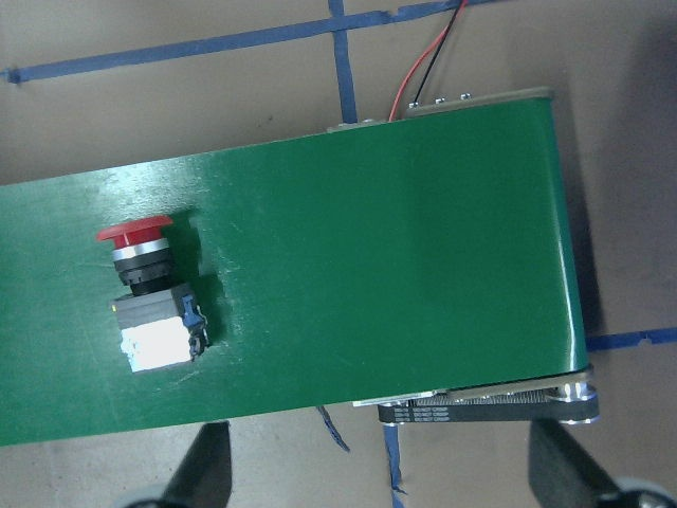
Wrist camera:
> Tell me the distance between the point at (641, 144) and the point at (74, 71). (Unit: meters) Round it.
The distance is about 0.40 meters.
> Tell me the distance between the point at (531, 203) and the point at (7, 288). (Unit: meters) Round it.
The distance is about 0.30 meters.
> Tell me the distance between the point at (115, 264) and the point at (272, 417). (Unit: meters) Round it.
The distance is about 0.16 meters.
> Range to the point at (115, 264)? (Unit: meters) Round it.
The depth is 0.26 meters.
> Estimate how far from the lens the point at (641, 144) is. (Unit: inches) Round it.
Looks like 13 inches.
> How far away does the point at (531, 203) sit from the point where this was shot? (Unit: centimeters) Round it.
Looks like 27 centimeters.
